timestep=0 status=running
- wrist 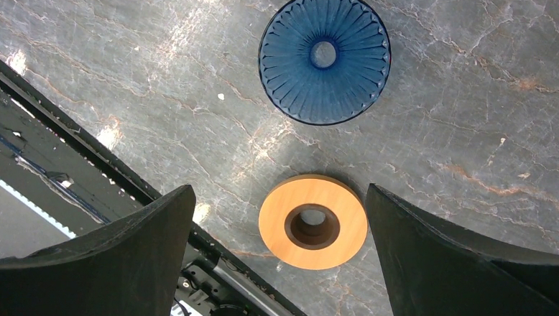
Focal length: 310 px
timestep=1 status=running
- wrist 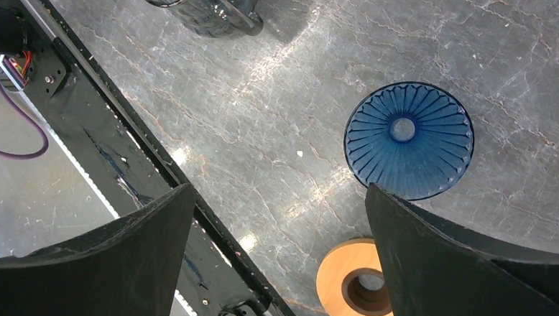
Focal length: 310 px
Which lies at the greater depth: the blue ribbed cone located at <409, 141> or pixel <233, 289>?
pixel <233, 289>

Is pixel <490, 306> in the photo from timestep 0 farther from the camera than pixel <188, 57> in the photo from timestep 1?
no

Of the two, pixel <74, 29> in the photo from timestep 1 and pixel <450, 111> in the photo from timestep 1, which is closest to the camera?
pixel <450, 111> in the photo from timestep 1

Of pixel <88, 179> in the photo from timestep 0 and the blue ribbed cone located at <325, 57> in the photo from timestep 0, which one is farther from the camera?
pixel <88, 179> in the photo from timestep 0

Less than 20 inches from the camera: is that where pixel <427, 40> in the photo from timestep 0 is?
yes

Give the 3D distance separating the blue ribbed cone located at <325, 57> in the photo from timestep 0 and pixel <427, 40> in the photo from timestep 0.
approximately 3.7 inches

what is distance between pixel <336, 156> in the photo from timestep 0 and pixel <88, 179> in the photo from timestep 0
approximately 12.2 inches

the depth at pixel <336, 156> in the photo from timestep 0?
approximately 13.2 inches

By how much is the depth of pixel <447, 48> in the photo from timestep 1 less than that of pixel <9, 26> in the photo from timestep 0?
1.8 inches

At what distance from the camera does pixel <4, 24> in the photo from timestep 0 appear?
approximately 12.9 inches

